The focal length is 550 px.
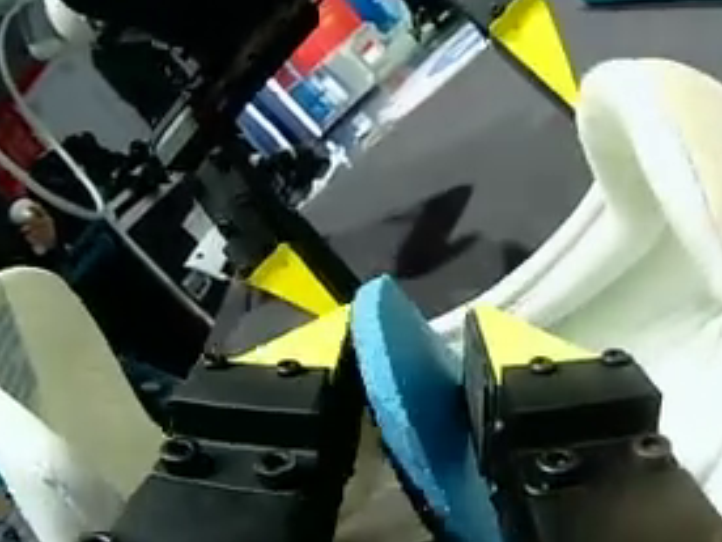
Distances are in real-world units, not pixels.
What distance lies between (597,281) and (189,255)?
2212 mm

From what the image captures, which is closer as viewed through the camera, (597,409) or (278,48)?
(597,409)

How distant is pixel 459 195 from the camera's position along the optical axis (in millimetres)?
451

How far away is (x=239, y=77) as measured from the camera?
7.31 inches

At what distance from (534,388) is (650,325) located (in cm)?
6.2

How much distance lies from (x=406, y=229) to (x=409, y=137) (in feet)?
0.950

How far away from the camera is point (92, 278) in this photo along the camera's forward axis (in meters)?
1.944

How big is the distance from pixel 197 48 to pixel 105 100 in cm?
542.6

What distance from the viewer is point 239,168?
0.602ft

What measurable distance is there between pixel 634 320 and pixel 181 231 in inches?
89.14

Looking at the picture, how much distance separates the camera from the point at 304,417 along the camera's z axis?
0.084 metres

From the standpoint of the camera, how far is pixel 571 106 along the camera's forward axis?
0.136m

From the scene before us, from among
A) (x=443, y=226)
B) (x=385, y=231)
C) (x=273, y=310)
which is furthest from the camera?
(x=273, y=310)

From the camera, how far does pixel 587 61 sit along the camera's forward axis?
0.429 m

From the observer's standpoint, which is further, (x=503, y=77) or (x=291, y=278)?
(x=503, y=77)

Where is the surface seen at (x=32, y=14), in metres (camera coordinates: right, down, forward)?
(-0.415, -0.277, 0.543)

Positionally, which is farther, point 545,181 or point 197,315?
point 197,315

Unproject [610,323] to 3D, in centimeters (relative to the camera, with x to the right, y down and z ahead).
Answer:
(6.2, 1.6, 13.2)

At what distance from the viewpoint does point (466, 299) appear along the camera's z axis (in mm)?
321

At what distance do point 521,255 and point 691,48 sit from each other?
181 mm

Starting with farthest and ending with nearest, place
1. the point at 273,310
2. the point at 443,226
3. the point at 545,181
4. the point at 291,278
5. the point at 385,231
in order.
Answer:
the point at 273,310 > the point at 385,231 > the point at 443,226 > the point at 545,181 > the point at 291,278

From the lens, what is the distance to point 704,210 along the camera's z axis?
0.229 ft

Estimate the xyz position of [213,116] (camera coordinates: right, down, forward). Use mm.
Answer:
(-54, -53, 190)
